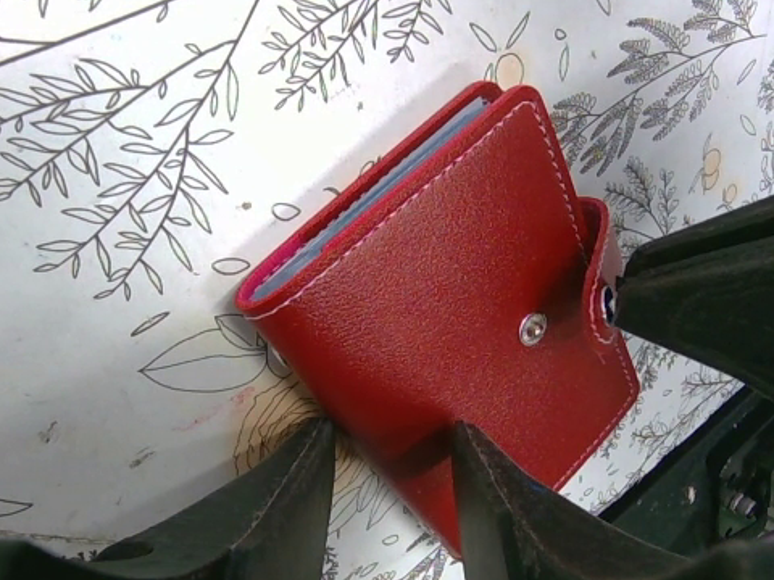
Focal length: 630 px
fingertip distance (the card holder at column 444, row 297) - 36 mm.
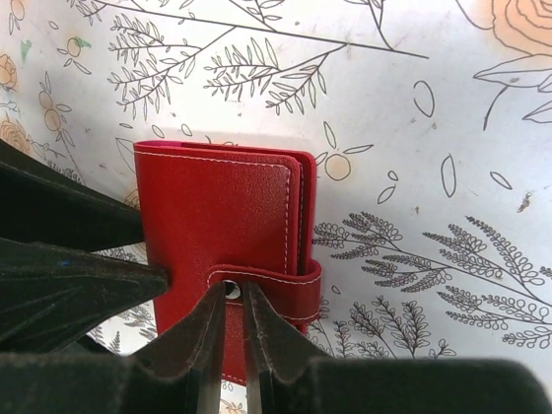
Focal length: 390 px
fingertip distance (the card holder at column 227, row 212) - 31 mm.
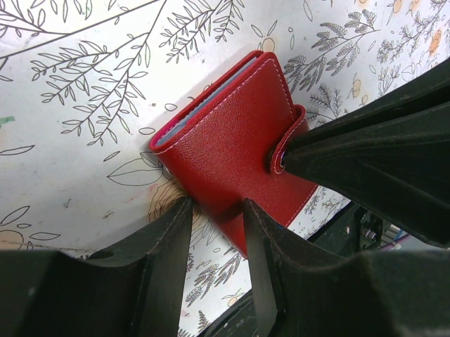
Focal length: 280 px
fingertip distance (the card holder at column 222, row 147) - 35 mm.
